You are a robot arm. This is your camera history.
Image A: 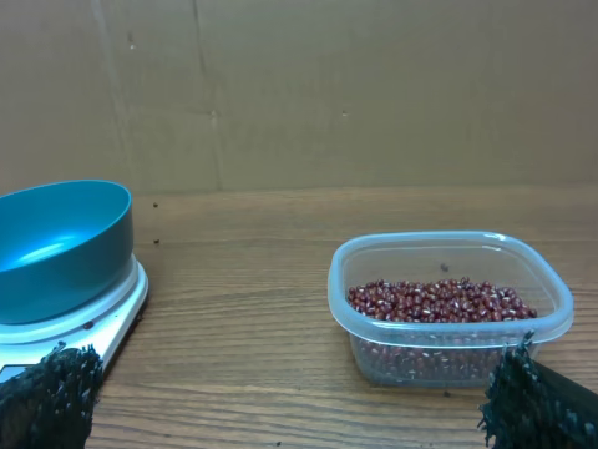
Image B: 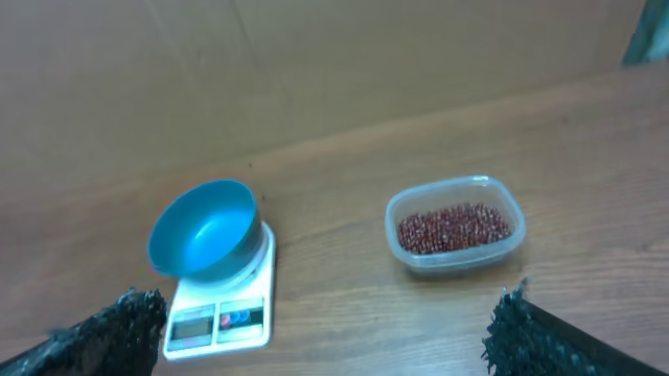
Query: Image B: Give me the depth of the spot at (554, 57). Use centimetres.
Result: Around 63.4 centimeters.
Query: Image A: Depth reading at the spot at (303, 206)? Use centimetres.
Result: Around 57.6 centimeters.
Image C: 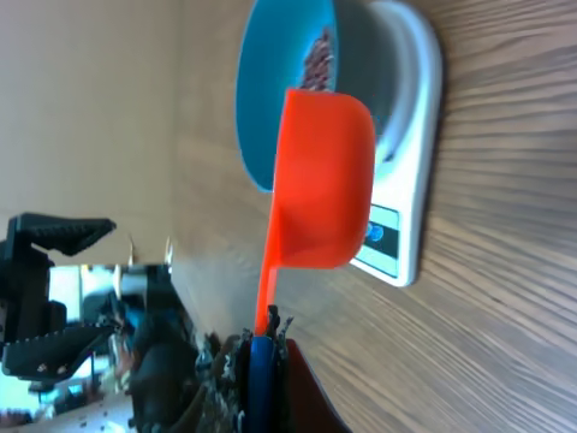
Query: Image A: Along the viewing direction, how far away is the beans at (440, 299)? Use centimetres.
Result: Around 31.2 centimeters.
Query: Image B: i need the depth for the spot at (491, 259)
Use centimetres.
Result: Around 38.5 centimeters.
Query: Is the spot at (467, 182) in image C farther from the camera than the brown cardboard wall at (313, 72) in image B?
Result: No.
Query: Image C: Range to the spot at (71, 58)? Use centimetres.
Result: Around 87.9 centimeters.
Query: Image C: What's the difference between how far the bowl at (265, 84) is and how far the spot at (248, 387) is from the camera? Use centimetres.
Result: Around 30.6 centimeters.
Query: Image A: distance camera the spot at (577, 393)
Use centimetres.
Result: Around 7.2 centimeters.
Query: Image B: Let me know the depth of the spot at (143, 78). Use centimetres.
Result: Around 64.2 centimeters.
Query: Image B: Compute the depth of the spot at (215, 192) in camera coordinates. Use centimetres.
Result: Around 54.9 centimeters.
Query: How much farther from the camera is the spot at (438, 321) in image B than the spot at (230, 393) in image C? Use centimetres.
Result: 34.2 centimeters.
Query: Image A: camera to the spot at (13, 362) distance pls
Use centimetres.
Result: Around 31.2 centimeters.
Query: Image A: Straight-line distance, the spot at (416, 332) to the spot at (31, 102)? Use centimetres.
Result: Around 64.3 centimeters.
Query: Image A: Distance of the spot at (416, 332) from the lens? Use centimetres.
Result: Around 24.4 centimeters.
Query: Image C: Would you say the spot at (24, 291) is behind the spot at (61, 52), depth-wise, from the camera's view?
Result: No.
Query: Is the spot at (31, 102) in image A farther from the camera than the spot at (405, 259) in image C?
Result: Yes.
